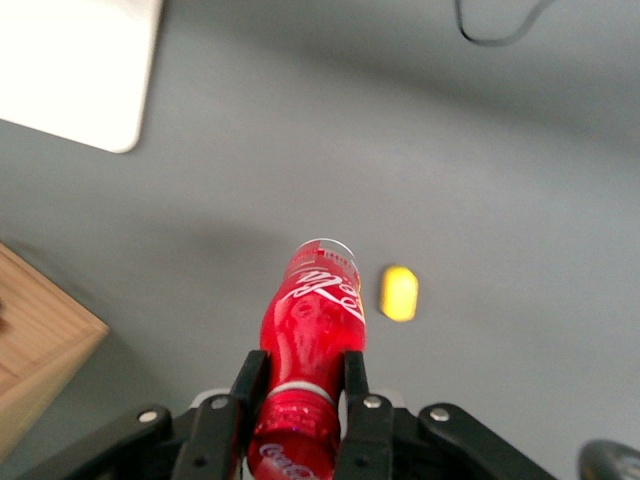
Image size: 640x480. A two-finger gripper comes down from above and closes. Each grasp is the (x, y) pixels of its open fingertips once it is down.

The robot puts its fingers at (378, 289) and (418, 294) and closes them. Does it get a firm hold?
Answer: Yes

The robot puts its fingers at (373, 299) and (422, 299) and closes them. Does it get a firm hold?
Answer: Yes

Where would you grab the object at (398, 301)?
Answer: [[377, 290], [419, 294]]

